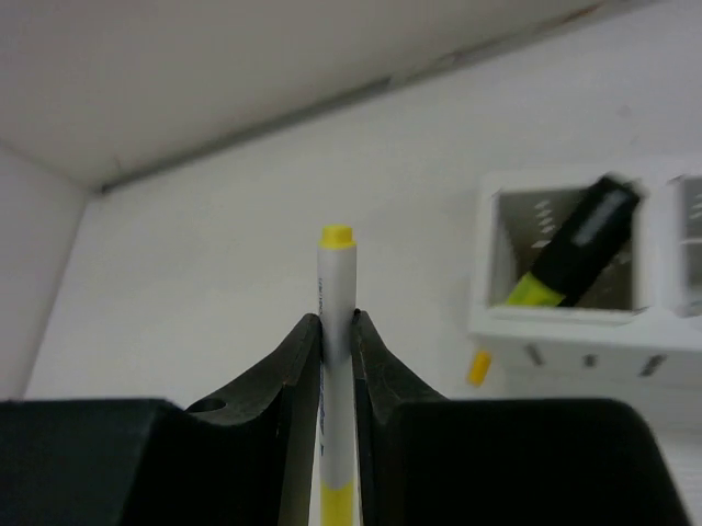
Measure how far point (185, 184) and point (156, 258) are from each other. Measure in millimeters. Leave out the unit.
120

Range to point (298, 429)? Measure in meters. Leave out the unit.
0.086

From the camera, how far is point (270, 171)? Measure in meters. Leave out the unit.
0.572

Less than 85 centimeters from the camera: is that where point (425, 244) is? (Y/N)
Y

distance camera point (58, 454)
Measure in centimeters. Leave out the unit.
3.1

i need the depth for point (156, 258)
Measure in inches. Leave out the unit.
24.3

